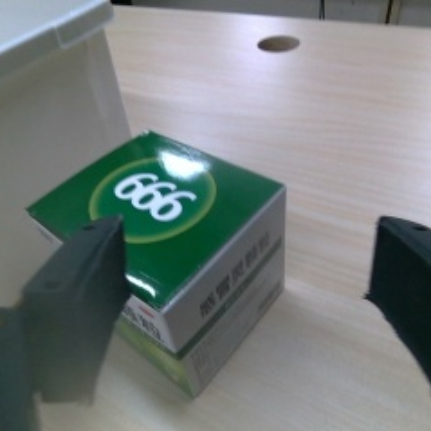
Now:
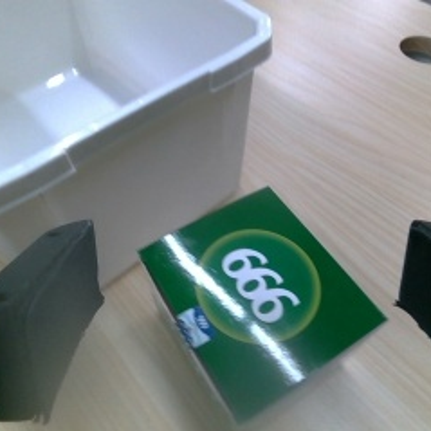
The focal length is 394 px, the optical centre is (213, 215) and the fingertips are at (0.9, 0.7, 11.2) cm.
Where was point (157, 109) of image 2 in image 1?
[8, 63]
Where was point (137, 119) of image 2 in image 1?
out of view
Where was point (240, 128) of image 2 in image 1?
[111, 89]
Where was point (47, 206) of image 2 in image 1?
out of view
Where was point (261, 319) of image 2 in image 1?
[162, 220]
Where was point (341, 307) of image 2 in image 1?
[239, 189]
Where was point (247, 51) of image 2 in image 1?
[89, 9]
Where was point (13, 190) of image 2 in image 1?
out of view
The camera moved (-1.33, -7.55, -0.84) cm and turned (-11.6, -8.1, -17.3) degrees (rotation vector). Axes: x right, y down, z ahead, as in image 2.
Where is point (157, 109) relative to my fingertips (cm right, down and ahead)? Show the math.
In image 1: (8, 63)
Lens distortion: small
With the camera's turn undone = (8, 63) rotated by (11.6, 8.1, 17.3) degrees = (123, -77)
Parallax in y = -77 - 109 = -186 px
Pixels from centre = -77 - 215 = -292 px
Depth = (focal length × move down - pixels from centre × move ahead) / parallax = (394 × (-7.55) - (-292) × (-0.84)) / (-186) = (-2974.7 - 245.28) / (-186) = -3219.98 / (-186) = 17.3 cm
Right of the camera = (x - centre x) × depth / focal length = (157 - 213) × 17.3 / 394 = -2.5 cm
Down from the camera = (y - centre y) × depth / focal length = (109 - 215) × 17.3 / 394 = -4.7 cm
Offset = (right, down, depth) - fingertips = (-2.5, -4.7, 17.3) - (0.9, 0.7, 11.2) = (-3.4, -5.4, 6.1) cm
Between the fingers? no
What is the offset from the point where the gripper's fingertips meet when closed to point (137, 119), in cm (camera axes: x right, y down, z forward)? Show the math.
In image 1: out of view, so can't triangulate
Depth by eye ≈ 16.7 cm
Right of the camera = (x - centre x) × depth / focal length = (137 - 213) × 16.7 / 394 = -3.2 cm
Down from the camera = (y - centre y) × depth / focal length = (119 - 215) × 16.7 / 394 = -4.1 cm
Offset = (right, down, depth) - fingertips = (-3.2, -4.1, 16.7) - (0.9, 0.7, 11.2) = (-4.1, -4.8, 5.5) cm
Between the fingers? no
